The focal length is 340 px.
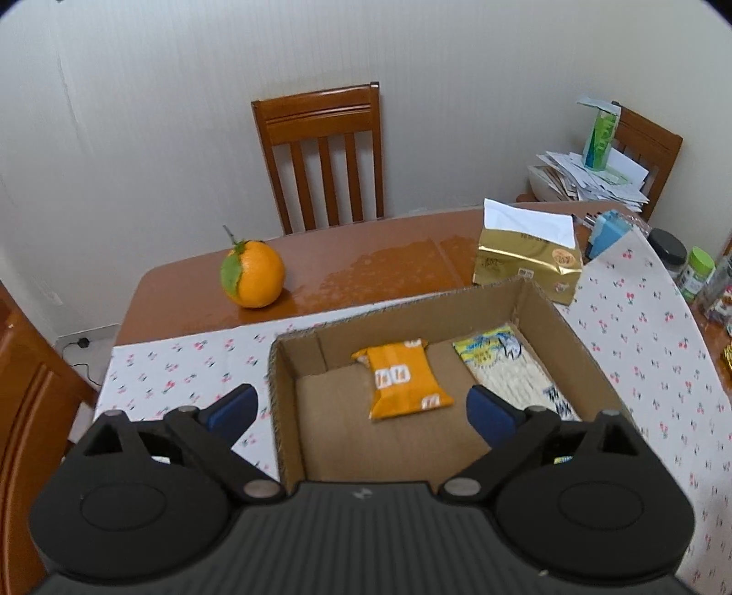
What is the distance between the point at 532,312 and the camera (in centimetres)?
30.1

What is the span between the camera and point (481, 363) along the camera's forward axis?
295mm

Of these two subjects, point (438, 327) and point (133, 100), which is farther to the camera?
point (133, 100)

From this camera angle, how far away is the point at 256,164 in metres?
1.00

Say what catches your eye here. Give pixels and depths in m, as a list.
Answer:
- cardboard box [539,302]: 0.287 m

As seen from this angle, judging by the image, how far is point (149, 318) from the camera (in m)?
0.41

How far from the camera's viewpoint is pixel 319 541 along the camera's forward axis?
0.05 meters

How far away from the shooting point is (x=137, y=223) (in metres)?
1.04

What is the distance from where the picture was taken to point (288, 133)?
89.0cm

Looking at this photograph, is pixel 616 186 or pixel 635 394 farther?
pixel 616 186

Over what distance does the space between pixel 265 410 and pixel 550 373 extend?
273mm

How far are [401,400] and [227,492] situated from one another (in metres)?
0.21

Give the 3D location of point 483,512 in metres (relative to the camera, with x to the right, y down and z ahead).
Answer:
(0.022, 0.038, 0.052)

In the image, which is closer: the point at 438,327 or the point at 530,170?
the point at 438,327

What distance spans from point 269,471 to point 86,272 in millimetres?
1439

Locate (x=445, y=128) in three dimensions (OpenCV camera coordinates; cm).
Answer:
(28.2, -60.4, 101.3)

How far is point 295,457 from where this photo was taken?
23.5cm

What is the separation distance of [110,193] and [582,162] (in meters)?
1.67
